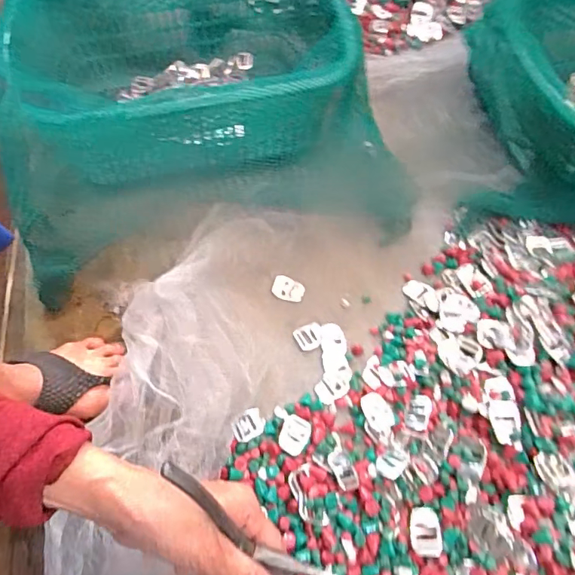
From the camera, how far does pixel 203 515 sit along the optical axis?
27.7 centimetres

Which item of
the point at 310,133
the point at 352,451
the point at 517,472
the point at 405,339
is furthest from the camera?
the point at 310,133

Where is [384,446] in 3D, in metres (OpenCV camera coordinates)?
(0.109, 0.178, 0.504)

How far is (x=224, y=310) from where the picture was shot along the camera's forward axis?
1.659ft

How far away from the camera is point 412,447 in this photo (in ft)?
1.643

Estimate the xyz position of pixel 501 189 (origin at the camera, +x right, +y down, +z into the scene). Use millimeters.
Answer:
(316, -144, 667)

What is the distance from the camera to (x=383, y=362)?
555mm

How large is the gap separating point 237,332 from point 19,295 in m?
0.327

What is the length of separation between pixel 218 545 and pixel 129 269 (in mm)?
418

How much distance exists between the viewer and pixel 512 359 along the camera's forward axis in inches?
19.52

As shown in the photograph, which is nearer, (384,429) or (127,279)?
(384,429)

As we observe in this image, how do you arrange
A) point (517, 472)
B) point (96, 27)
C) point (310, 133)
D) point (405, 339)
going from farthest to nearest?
1. point (96, 27)
2. point (310, 133)
3. point (405, 339)
4. point (517, 472)

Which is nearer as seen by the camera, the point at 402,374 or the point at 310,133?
the point at 402,374

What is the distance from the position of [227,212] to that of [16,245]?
0.286 metres

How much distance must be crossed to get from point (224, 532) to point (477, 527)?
0.968ft

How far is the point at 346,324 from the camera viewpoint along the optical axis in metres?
0.583

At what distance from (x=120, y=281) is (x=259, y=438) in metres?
0.271

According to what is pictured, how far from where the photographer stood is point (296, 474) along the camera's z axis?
1.566 ft

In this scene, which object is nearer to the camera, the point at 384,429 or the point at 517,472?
the point at 517,472

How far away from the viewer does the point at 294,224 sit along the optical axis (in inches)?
24.56

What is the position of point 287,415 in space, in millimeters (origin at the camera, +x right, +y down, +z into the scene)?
(0, 147, 517)

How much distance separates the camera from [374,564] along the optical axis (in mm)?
447

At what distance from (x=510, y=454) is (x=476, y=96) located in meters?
0.597
